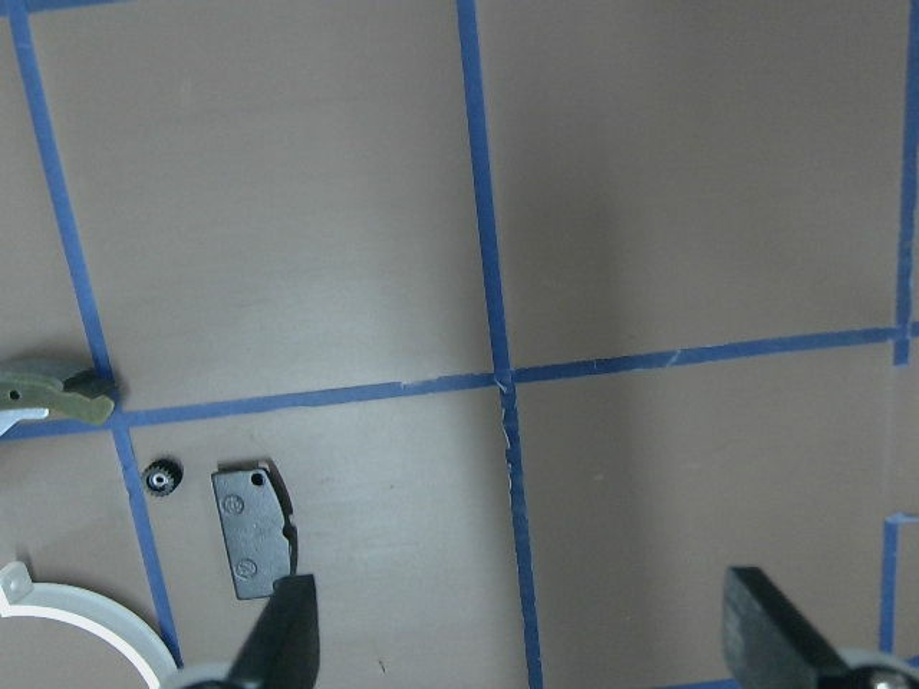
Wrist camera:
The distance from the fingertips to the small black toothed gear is 321 mm.
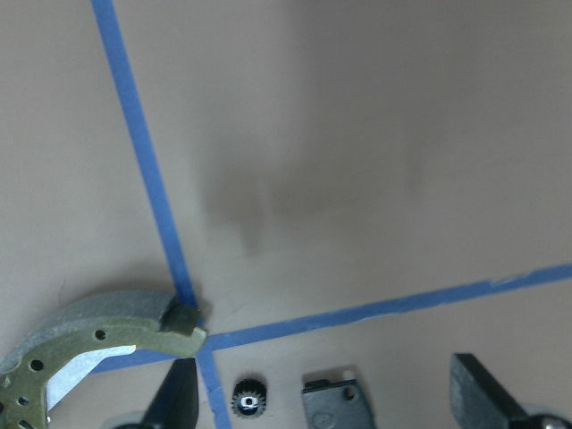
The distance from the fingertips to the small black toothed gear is 108 mm.
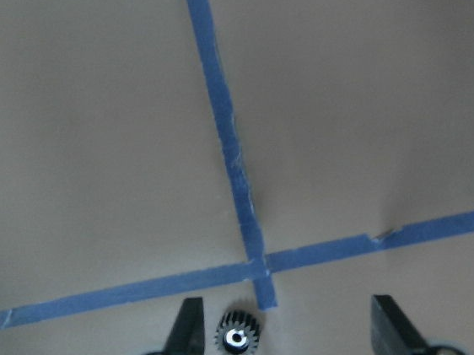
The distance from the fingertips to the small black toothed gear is 55 mm.
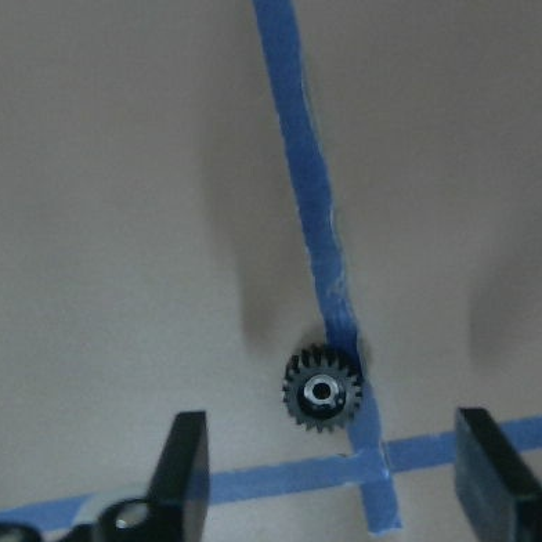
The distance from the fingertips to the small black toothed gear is 18 mm.
